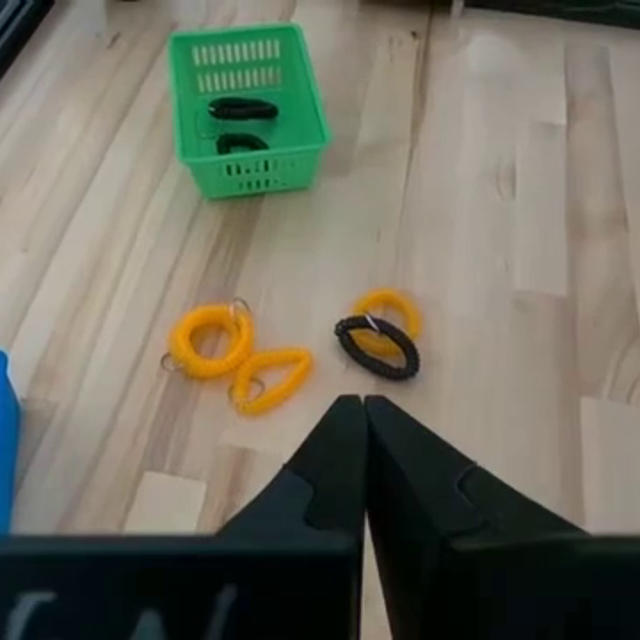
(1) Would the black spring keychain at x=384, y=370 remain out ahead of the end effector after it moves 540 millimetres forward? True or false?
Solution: False
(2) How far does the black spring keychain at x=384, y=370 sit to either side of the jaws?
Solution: Right: 38 millimetres
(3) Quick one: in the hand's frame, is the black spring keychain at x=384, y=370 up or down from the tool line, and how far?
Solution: Down: 106 millimetres
